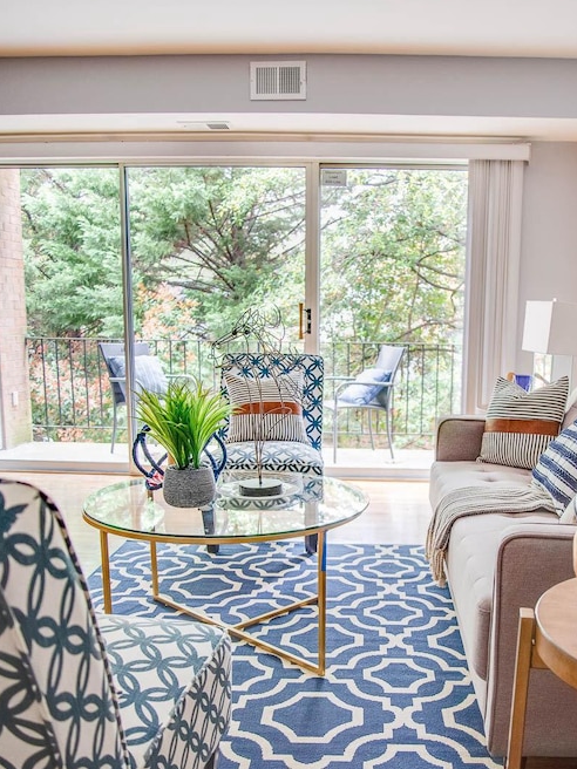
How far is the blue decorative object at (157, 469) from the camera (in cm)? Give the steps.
Endpoints: (131, 457), (227, 457)
Actual span ≈ 34.2 cm
Apparent span = 227 - 131 = 96 px
Focal length ≈ 770 px
Distance from the camera = focal length · actual span / apparent span = 770 · 34.2 / 96 = 274.3 cm
